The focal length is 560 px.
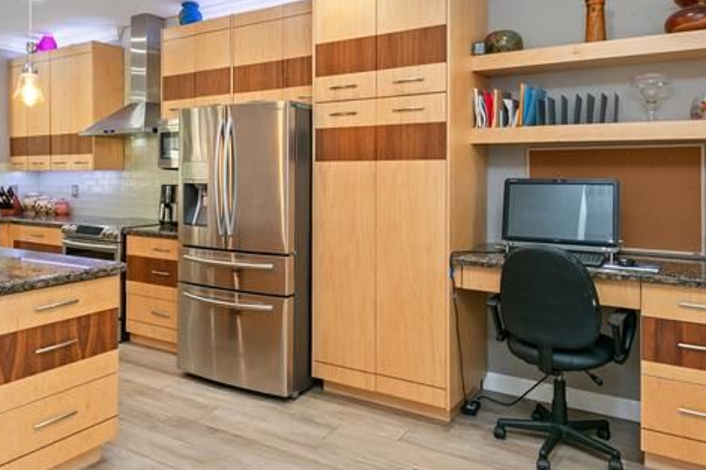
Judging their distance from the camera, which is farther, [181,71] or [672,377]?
[181,71]

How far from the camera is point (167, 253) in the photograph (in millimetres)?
4305

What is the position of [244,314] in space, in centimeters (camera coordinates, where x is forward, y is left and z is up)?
(359, 69, -48)

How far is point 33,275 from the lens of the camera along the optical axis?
2.36 metres

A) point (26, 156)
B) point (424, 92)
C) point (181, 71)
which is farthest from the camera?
point (26, 156)

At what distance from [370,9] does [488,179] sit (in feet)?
4.20

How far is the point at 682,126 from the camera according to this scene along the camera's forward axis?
2.74 metres

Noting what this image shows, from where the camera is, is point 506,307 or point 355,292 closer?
point 506,307

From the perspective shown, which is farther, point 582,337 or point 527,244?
point 527,244

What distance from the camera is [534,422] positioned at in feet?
9.77

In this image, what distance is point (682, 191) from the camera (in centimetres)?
306

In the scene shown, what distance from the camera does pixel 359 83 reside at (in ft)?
10.8

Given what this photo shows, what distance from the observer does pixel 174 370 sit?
13.3 feet

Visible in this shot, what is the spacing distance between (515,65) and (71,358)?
2.67 meters

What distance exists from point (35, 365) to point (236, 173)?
5.22 feet

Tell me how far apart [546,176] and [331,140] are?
1310mm

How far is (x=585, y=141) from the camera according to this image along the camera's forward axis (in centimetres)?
311

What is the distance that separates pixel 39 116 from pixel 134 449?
13.2 feet

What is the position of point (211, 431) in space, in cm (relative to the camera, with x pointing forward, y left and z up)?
(311, 76, -103)

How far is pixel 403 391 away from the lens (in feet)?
10.8

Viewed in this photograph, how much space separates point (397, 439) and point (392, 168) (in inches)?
56.6

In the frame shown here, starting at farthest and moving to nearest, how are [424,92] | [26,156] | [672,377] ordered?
[26,156], [424,92], [672,377]

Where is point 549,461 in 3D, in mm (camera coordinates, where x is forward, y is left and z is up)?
(2764, -904, -1034)
